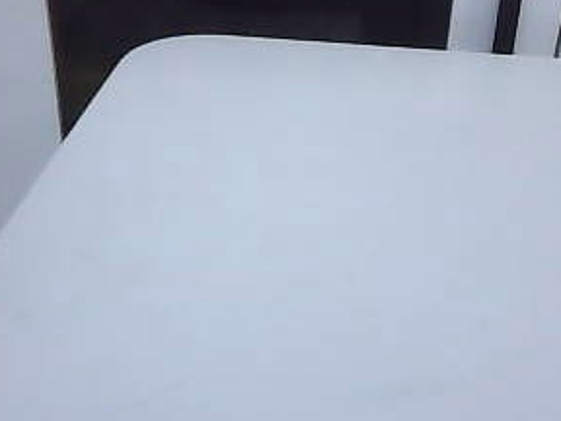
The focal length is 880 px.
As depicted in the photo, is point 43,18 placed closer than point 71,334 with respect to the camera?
No

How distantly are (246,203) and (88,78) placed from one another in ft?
0.865

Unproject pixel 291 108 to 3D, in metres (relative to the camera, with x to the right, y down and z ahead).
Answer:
(0.006, -0.053, 0.457)

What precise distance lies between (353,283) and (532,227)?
88mm

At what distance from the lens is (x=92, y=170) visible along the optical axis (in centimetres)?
40.1

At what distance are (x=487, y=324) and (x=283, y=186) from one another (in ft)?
0.384

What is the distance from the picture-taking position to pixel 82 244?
1.156 ft

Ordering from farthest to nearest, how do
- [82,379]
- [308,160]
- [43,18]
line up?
[43,18] → [308,160] → [82,379]

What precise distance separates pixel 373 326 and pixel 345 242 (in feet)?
0.168

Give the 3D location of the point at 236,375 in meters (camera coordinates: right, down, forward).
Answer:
(-0.014, 0.054, 0.294)

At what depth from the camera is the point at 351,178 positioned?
1.309ft

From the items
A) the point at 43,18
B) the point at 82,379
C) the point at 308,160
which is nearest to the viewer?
the point at 82,379

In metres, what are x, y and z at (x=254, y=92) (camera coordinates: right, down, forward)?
(-0.014, -0.063, 0.472)

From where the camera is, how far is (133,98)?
46.1 centimetres

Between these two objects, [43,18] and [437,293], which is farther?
[43,18]

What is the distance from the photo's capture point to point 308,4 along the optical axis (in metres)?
0.558

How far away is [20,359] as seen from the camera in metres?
0.298

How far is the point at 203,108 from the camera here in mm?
454

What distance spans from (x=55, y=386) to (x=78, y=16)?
0.346 m

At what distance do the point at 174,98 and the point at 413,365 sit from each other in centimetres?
22.2

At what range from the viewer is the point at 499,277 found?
1.118 ft

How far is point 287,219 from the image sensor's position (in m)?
0.370
